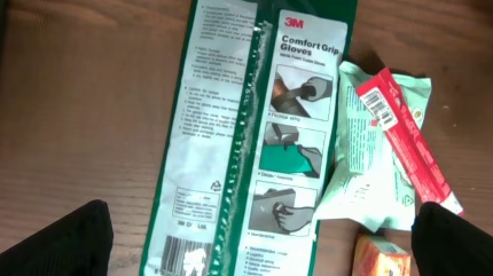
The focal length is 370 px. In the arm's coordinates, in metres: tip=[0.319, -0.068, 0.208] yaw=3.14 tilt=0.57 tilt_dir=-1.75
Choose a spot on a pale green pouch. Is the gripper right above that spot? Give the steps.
Pale green pouch: at (369, 191)
Spot straight below the gripper: (228, 159)
Error right in the picture ≈ 0.107 m
Error up in the picture ≈ -0.022 m
Picture right, in the arm's axes = (cos(yaw), sin(yaw)) = (cos(3.14), sin(3.14)) = (-1.000, 0.002)
Picture up, in the arm's axes = (-sin(yaw), cos(yaw)) = (-0.002, -1.000)
Move = error right × picture right + error up × picture up = 0.107 × (-1.000, 0.002) + (-0.022) × (-0.002, -1.000) = (-0.107, 0.022) m
New position = tip + move = (0.319, -0.068) + (-0.107, 0.022) = (0.212, -0.046) m
Length of the move = √((-0.107)² + 0.022²) = 0.109 m
Lined up (within 0.02 m)? 0.109 ≥ 0.02, so no
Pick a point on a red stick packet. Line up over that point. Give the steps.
Red stick packet: at (380, 92)
Spot straight below the gripper: (228, 159)
Error right in the picture ≈ 0.113 m
Error up in the picture ≈ 0.054 m
Picture right, in the arm's axes = (cos(yaw), sin(yaw)) = (cos(3.14), sin(3.14)) = (-1.000, 0.002)
Picture up, in the arm's axes = (-sin(yaw), cos(yaw)) = (-0.002, -1.000)
Move = error right × picture right + error up × picture up = 0.113 × (-1.000, 0.002) + 0.054 × (-0.002, -1.000) = (-0.113, -0.054) m
New position = tip + move = (0.319, -0.068) + (-0.113, -0.054) = (0.206, -0.122) m
Length of the move = √((-0.113)² + (-0.054)²) = 0.125 m
Already lined up (within 0.02 m)? 0.125 ≥ 0.02, so no
